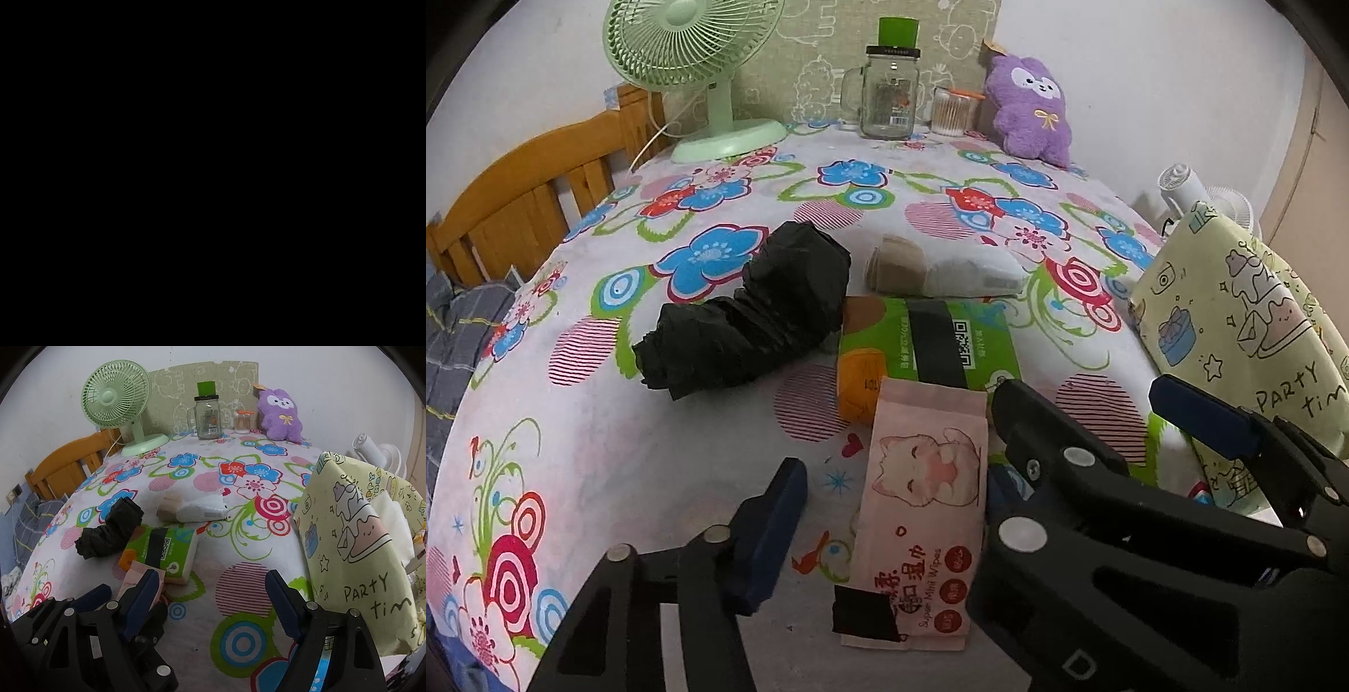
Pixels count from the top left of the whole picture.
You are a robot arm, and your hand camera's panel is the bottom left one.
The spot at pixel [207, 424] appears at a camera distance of 400 mm.
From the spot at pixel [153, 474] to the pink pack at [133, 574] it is 237 mm.
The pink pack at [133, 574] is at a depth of 135 mm.
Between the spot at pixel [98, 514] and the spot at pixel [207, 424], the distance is 369 mm.
